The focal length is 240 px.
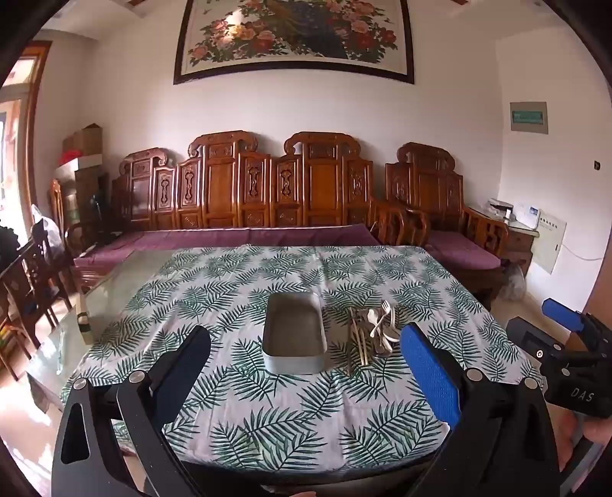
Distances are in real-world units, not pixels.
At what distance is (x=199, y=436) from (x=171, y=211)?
163.0 centimetres

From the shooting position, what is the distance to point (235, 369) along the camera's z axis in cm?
41.9

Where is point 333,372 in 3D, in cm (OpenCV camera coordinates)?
(5.4, 21.9, 42.1)

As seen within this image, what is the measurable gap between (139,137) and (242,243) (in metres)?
1.34

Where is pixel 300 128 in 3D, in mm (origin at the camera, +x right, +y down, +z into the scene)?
(-39, -915, 1454)

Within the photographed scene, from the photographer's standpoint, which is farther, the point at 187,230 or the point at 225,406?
the point at 187,230

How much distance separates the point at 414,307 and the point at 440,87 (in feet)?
6.05

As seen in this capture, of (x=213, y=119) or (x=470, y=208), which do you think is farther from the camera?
(x=470, y=208)

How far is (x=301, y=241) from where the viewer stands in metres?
1.32

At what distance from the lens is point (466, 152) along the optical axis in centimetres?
149.3

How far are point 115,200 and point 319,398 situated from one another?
212.6cm

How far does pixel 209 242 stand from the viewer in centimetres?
130.2

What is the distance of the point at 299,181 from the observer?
152.7 cm

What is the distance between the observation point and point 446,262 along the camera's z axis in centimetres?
110.5

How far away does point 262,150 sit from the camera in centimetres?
150.5

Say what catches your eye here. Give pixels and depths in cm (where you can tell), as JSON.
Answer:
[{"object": "glass-topped table", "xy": [115, 283]}, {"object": "leaf-print tablecloth", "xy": [268, 413], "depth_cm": 33.4}, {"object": "grey rectangular tray", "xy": [293, 361], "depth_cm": 39.6}]

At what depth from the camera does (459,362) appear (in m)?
0.41

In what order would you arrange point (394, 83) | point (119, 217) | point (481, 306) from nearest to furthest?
point (481, 306)
point (394, 83)
point (119, 217)
